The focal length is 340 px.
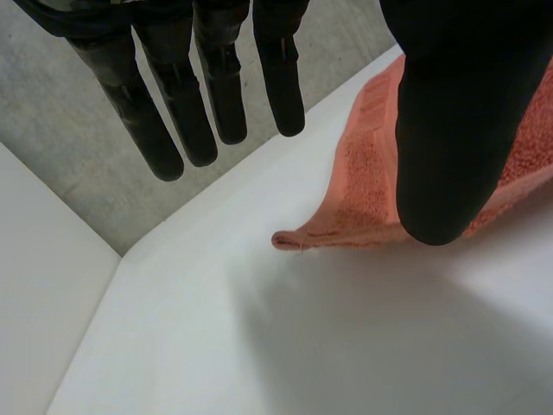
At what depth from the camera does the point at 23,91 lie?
0.507m

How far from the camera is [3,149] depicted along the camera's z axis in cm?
50.6

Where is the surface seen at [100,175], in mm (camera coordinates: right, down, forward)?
(-295, -58, 564)

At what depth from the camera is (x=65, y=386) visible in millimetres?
300

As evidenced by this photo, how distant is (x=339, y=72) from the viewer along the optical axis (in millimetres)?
599

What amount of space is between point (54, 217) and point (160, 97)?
244 millimetres

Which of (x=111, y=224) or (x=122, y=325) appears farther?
(x=111, y=224)

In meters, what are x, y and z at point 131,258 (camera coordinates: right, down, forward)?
(-0.228, 0.076, 0.531)

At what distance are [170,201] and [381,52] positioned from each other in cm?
46.0

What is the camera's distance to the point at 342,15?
57.3 cm

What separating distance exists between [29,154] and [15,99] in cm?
8.2

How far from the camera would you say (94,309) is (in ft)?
1.401

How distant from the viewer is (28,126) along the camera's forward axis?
1.710ft

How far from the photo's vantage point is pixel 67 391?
11.35 inches

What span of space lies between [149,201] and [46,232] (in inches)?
6.66

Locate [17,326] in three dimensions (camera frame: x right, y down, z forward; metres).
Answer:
(-0.248, 0.111, 0.321)

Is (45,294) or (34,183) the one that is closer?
(45,294)

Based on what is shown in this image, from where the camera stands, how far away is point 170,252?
429mm

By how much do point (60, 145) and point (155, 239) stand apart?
214 millimetres

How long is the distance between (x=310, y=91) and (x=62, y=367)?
52.6 centimetres

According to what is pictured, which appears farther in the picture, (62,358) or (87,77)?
(87,77)
